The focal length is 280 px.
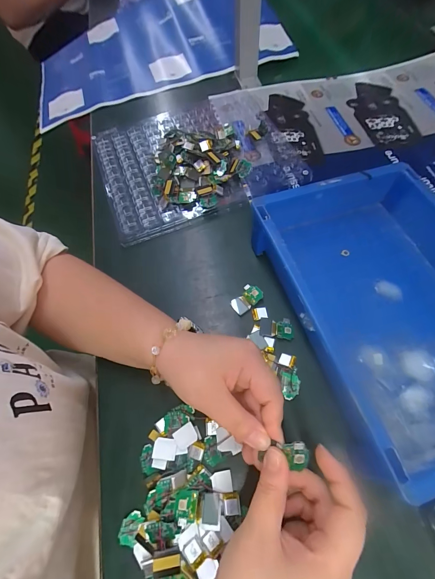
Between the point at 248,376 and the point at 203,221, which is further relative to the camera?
the point at 203,221

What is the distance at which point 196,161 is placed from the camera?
42.7 centimetres

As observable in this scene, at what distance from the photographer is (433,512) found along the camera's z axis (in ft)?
0.73

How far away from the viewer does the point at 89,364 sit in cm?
38.4

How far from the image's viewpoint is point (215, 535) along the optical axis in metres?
0.23

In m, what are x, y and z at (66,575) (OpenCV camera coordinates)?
(-0.107, 0.203, 0.199)

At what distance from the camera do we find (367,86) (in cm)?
57.6

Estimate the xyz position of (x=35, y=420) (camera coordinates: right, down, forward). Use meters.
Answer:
(-0.127, 0.092, 0.197)

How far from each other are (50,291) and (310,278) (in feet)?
0.91

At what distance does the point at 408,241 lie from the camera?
36.9 cm

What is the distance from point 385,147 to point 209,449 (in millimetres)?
539

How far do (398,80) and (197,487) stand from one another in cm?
77.8

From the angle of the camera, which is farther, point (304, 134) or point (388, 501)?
point (304, 134)

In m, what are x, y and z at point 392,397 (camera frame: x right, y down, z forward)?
(0.169, 0.104, 0.271)

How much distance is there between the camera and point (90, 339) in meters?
0.29

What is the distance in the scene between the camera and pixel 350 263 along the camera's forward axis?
1.148 ft

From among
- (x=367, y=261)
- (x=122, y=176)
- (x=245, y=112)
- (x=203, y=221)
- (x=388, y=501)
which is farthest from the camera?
(x=245, y=112)

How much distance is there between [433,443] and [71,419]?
0.32 metres

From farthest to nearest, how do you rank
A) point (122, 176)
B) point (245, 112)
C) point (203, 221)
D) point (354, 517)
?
point (245, 112)
point (122, 176)
point (203, 221)
point (354, 517)

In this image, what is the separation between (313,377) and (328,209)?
0.718 feet

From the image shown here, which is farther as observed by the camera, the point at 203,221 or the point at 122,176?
the point at 122,176

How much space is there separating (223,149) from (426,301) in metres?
0.35

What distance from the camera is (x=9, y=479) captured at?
0.17m
